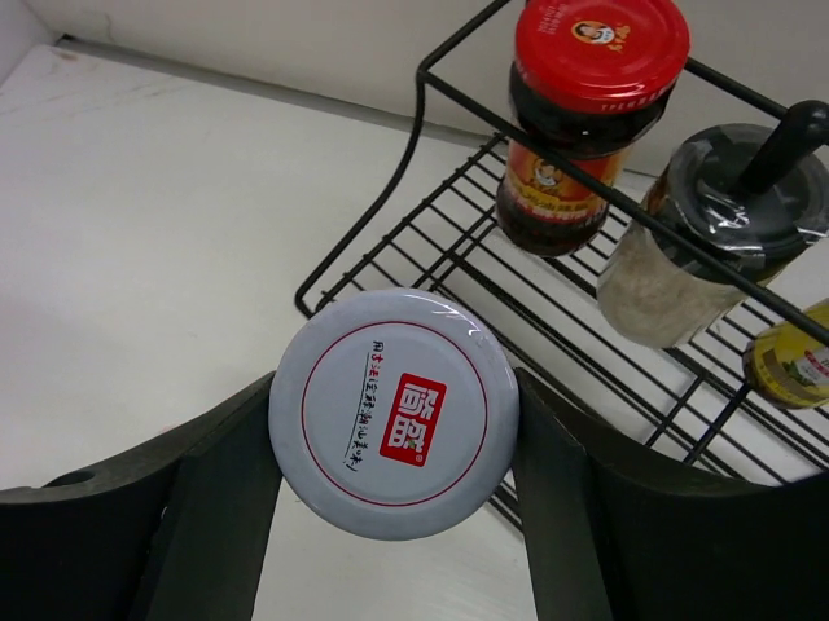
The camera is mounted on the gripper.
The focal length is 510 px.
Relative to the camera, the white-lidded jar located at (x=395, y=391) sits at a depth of 12.1 centimeters.
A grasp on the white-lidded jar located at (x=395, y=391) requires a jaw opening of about 6.0 centimeters.
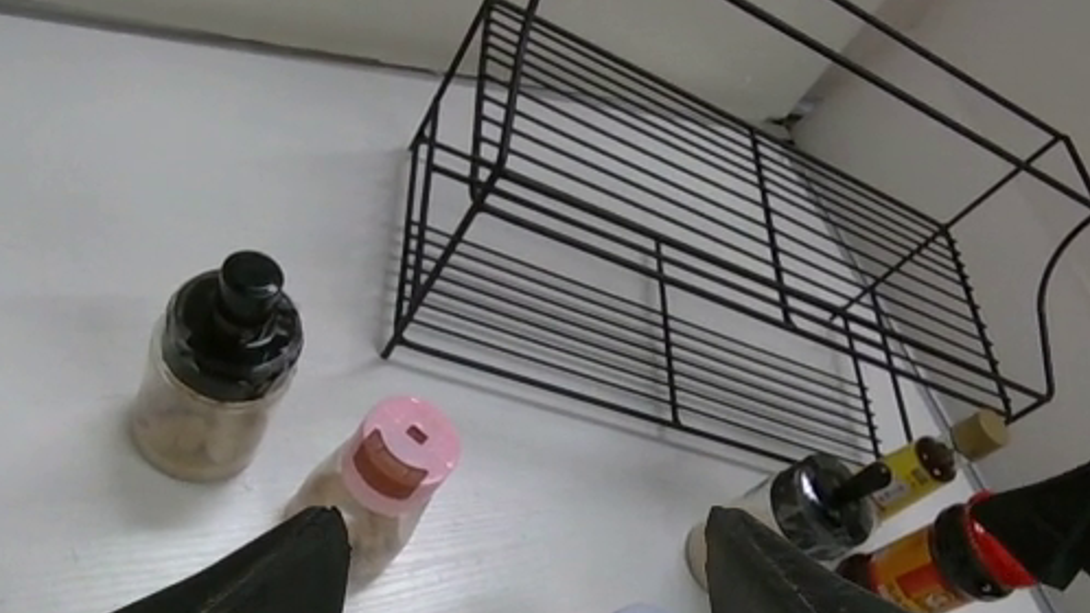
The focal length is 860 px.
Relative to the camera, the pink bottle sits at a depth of 38.1 centimeters.
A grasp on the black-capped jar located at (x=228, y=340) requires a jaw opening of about 6.1 centimeters.
